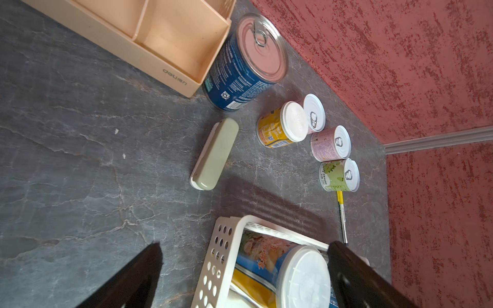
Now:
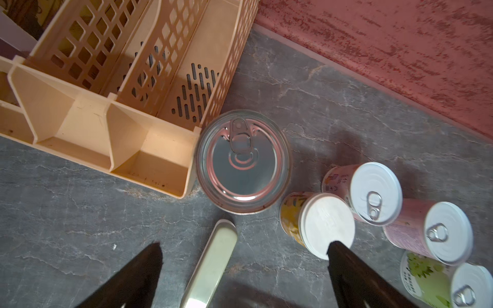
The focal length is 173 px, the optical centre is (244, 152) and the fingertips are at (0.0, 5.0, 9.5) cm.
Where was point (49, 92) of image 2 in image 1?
out of view
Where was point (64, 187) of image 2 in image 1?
[44, 55]
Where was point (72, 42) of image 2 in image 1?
out of view
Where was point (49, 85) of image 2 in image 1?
out of view
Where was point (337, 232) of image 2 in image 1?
[300, 124]
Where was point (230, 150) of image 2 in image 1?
[254, 38]
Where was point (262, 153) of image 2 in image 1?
[272, 49]
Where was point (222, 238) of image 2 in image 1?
[229, 125]
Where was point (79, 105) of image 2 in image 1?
out of view
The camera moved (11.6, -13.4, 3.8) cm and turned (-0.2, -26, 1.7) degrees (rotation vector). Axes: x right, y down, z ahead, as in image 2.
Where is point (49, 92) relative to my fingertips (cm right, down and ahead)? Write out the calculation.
In image 1: out of view, so can't triangulate
Depth ≈ 17.6 cm
Right of the camera ≈ -20.0 cm
Down from the camera ≈ -5.8 cm
Offset = (right, down, depth) - fingertips = (-20.0, -5.8, 17.6) - (0.0, 5.0, 9.5) = (-20.0, -10.8, 8.1) cm
Between the fingers? no
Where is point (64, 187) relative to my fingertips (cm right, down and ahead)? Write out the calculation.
In image 1: (44, 55)
Lens distortion: small
With the camera's turn undone = (44, 55) rotated by (0.2, 26, -1.7) degrees = (168, 86)
Shift in x = 168 - 64 = 104 px
Pixels from centre = 168 - 244 = -76 px
Depth = (focal length · move right - pixels from centre · move ahead) / shift = (173 · 11.6 - (-76) · 3.8) / 104 = (2006.8 - (-288.8)) / 104 = 2295.6 / 104 = 22.1 cm
Right of the camera ≈ -23.1 cm
Down from the camera ≈ 4.2 cm
Offset = (right, down, depth) - fingertips = (-23.1, 4.2, 22.1) - (0.0, 5.0, 9.5) = (-23.1, -0.8, 12.6) cm
Between the fingers? no
